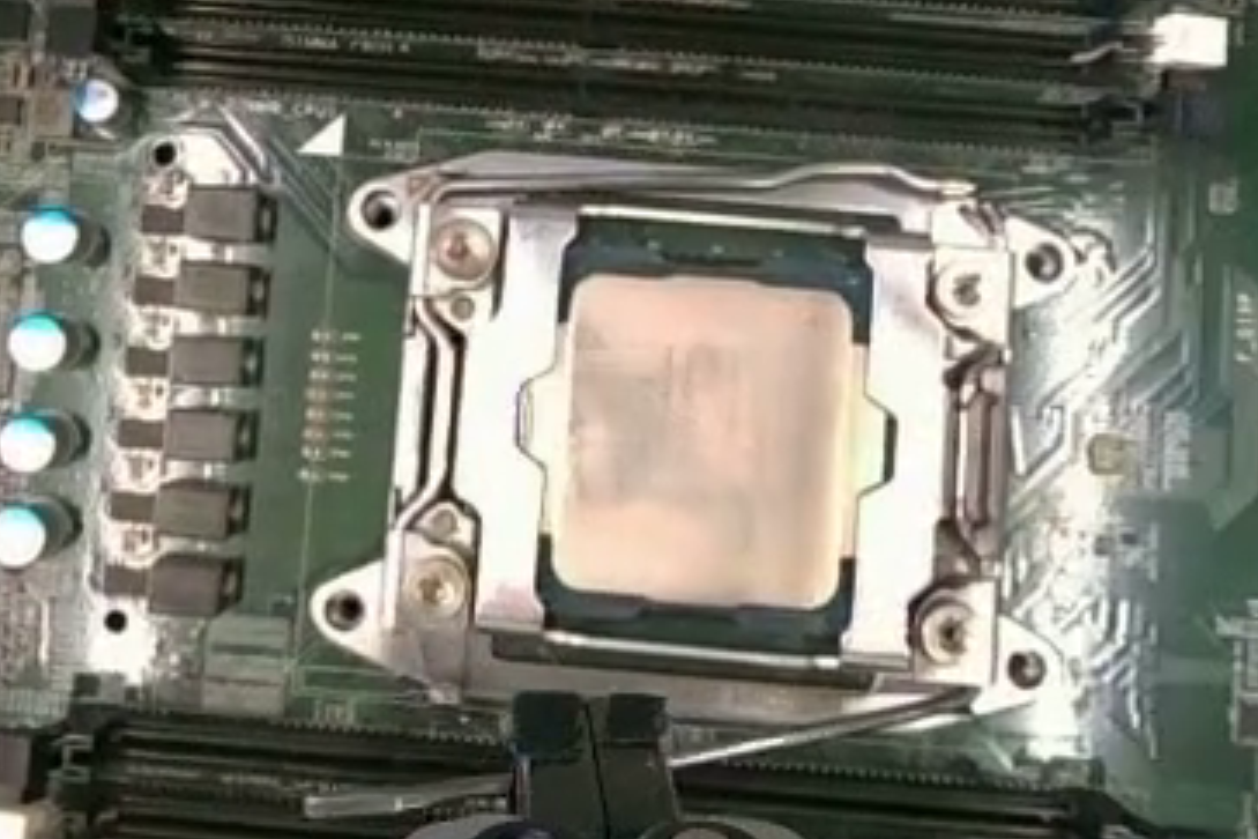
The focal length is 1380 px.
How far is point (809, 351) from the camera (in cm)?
18.5
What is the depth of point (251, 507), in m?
0.19
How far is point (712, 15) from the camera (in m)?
0.20
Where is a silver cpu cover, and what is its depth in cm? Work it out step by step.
Location: (701, 469)
Edge pixels: (398, 415), (1003, 455)
Size in the image = sqrt((1003 - 398)^2 + (455 - 415)^2) = 606 px
Physical size: about 8.2 cm
Distance from the camera = focal length * physical size / size in the image = 1380 * 8.2 / 606 = 18.7 cm
